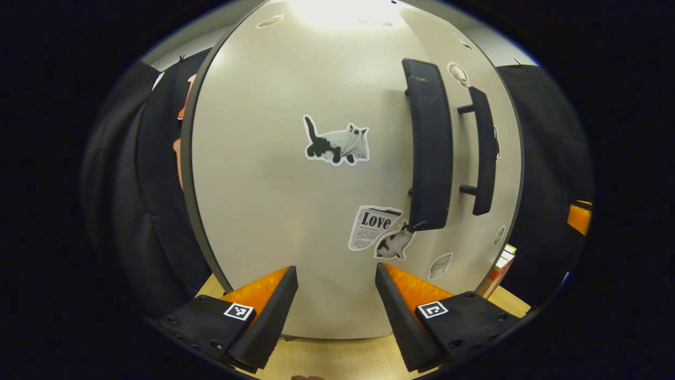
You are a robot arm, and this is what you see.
Depth-wise, how much farther is the surface at (x=236, y=268) than the surface at (x=272, y=141), in centimetres? Roughly is fine. -> 3
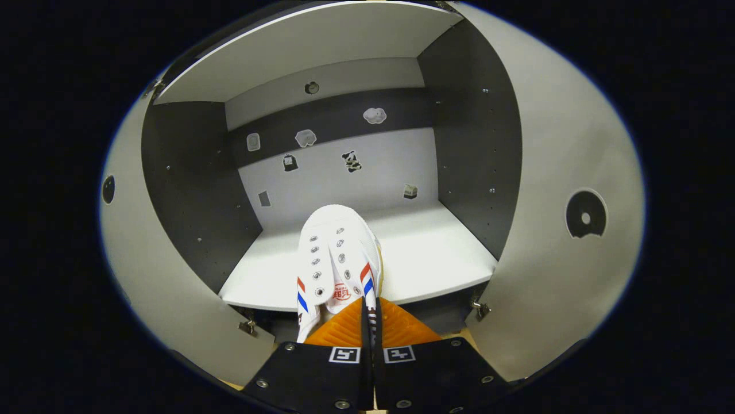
Depth-wise, how much farther is the surface at (x=298, y=222) than the surface at (x=275, y=157), in centimetres? Roughly is fine. -> 8
